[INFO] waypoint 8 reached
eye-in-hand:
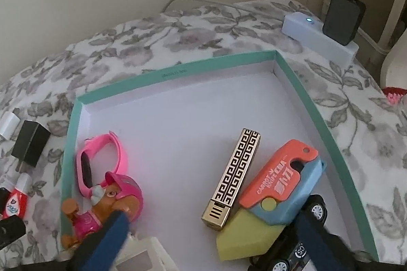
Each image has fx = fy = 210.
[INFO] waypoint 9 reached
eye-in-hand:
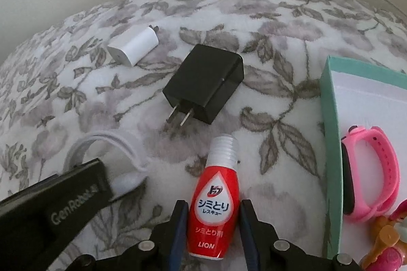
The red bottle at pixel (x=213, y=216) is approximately 2.5 centimeters in width.
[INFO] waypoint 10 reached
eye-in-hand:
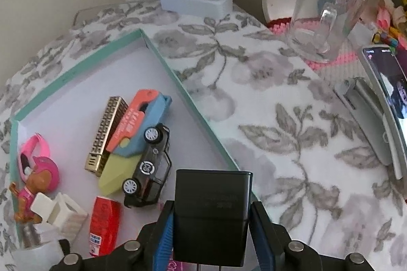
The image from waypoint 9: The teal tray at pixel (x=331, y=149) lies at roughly 11.6 centimeters from the camera.
